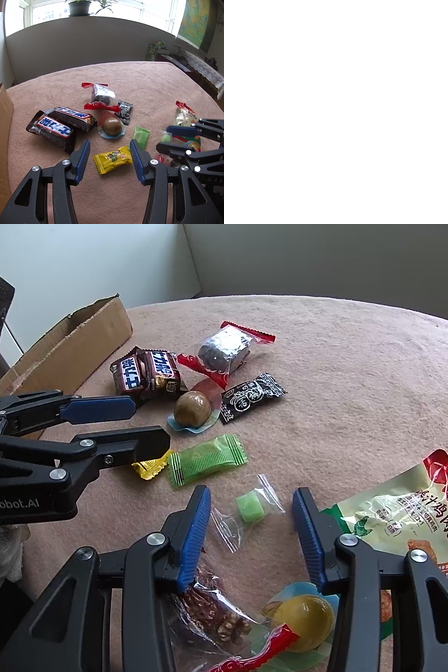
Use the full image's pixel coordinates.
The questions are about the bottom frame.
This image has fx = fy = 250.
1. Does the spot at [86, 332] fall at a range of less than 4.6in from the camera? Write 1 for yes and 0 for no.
0
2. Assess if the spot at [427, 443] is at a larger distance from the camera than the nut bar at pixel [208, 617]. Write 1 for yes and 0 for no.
1
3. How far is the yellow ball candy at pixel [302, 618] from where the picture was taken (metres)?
0.076m
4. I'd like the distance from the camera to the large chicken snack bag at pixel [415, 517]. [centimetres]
8.5cm
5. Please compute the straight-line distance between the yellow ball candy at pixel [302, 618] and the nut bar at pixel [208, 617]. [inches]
1.6in
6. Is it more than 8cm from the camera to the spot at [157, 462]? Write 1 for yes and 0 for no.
1
